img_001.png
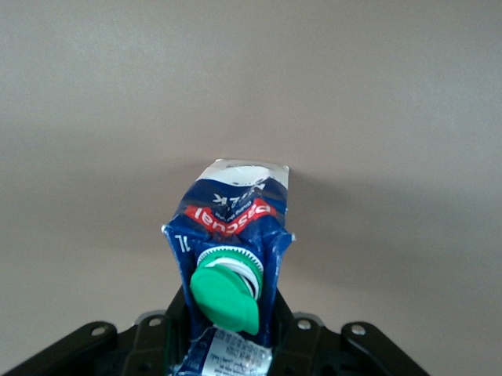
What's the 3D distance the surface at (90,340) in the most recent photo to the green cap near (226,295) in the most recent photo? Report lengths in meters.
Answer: 0.050 m
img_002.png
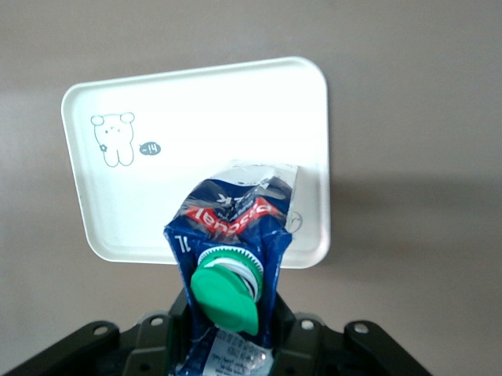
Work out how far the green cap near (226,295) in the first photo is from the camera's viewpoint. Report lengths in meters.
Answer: 0.118 m
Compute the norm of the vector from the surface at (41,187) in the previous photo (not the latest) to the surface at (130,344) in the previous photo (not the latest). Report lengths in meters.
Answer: 0.294 m
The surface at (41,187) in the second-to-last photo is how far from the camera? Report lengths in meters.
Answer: 0.330 m
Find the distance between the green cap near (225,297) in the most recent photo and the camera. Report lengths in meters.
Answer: 0.128 m
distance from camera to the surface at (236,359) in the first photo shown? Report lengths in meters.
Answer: 0.120 m
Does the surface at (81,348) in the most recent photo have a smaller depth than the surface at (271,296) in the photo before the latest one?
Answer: yep
